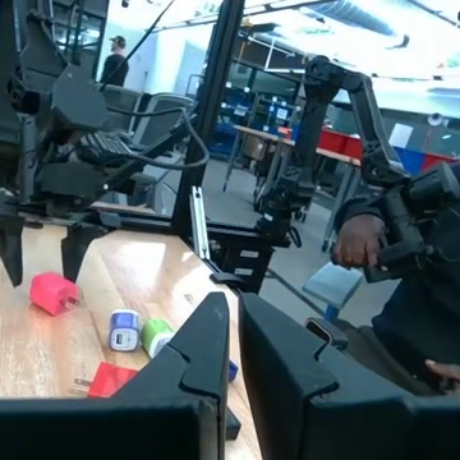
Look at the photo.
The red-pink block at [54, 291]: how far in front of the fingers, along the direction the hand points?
roughly 306 mm
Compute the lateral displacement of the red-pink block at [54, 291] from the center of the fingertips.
left by 162 mm
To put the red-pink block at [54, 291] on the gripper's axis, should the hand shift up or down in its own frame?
down
